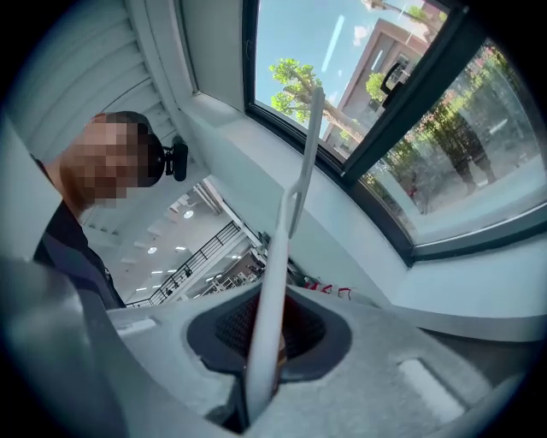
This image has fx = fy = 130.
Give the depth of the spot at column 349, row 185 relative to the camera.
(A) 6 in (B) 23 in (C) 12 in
(B) 23 in
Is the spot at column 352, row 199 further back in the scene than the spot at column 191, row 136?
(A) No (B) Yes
(A) No
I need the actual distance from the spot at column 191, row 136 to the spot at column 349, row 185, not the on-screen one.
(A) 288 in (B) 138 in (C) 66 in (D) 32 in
(C) 66 in
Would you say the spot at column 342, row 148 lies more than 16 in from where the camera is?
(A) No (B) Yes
(B) Yes
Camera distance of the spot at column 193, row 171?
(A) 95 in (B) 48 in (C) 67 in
(C) 67 in
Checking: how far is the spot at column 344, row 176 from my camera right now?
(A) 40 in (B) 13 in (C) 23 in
(C) 23 in
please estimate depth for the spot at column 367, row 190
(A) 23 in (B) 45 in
(A) 23 in
